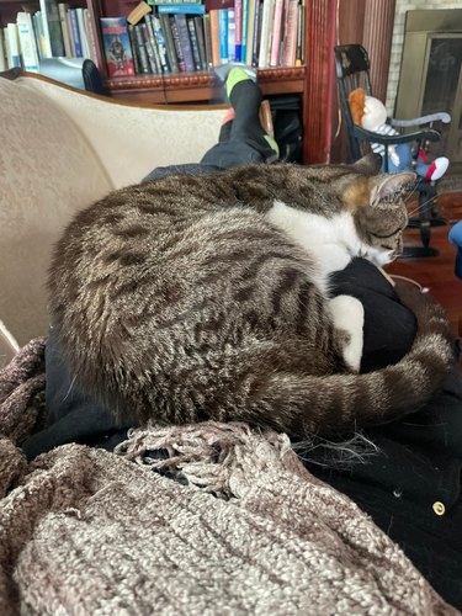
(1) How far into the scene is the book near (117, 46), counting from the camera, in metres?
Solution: 2.45 metres
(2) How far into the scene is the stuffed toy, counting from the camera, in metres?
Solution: 2.41 metres
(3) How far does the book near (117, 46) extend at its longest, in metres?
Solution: 0.22 metres
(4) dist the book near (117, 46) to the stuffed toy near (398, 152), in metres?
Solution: 1.14 metres
